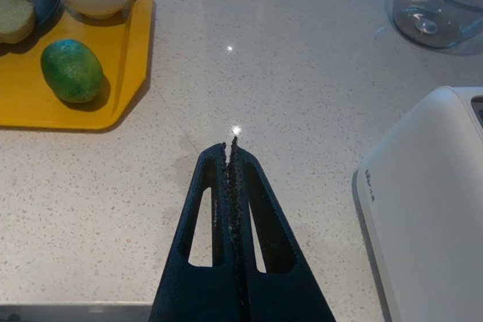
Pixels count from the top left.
Query: From this photo, how wide is the lime? In metres, please. Answer in JSON.
Result: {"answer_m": 0.058}
Query: How far apart, point to point, are the white toaster at (455, 184) and the lime at (69, 62)? In metres, please. Answer in JSON.
Result: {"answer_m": 0.359}
